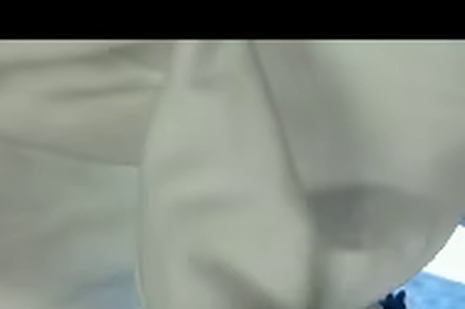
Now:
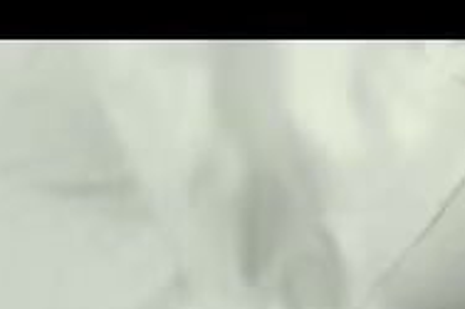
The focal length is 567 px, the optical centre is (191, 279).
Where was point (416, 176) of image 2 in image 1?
out of view
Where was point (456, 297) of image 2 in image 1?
out of view
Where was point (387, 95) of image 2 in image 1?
out of view
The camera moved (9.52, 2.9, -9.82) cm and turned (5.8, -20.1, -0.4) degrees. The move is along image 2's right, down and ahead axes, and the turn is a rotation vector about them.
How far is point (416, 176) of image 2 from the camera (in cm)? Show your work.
In image 1: out of view, so can't triangulate
Depth by eye: about 24.9 cm
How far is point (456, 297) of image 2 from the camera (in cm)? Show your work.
In image 1: out of view, so can't triangulate
Depth by eye: about 25.9 cm
